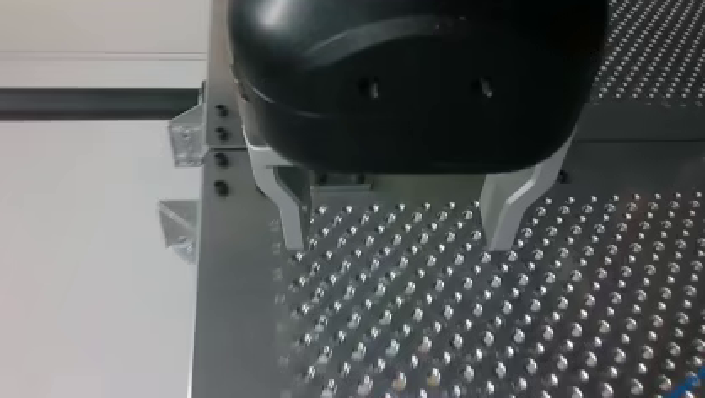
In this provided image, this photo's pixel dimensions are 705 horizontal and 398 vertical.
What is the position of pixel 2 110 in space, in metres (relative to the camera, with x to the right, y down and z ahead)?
(-0.306, -0.077, 0.455)

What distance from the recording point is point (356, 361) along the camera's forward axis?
293mm

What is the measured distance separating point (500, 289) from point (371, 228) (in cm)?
9.6

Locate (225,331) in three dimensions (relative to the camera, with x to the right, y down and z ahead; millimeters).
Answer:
(-74, 77, 297)

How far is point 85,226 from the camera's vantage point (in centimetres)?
36.6

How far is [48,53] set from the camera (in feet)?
1.71

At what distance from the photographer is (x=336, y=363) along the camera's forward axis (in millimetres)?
290

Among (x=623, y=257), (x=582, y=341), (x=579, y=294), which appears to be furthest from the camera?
(x=623, y=257)

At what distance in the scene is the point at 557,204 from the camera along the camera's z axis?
402 millimetres

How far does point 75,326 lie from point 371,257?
187 mm

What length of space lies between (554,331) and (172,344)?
23.5 cm

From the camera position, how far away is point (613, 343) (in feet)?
1.05

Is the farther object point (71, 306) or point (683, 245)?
point (683, 245)

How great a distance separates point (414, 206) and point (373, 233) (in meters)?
0.04

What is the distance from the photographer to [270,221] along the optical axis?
1.175ft

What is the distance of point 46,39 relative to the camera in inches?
20.64

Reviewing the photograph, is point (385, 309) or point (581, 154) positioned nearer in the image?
point (385, 309)

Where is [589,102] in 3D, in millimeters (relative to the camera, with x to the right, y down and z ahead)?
(235, -96, 509)

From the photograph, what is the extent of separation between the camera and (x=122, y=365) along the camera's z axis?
29.4 centimetres

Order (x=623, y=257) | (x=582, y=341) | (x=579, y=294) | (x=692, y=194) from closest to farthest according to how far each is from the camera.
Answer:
(x=582, y=341)
(x=579, y=294)
(x=623, y=257)
(x=692, y=194)

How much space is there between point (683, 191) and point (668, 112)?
0.399 ft

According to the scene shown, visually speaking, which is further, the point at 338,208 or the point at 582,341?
the point at 338,208

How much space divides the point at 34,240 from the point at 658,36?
2.272 feet
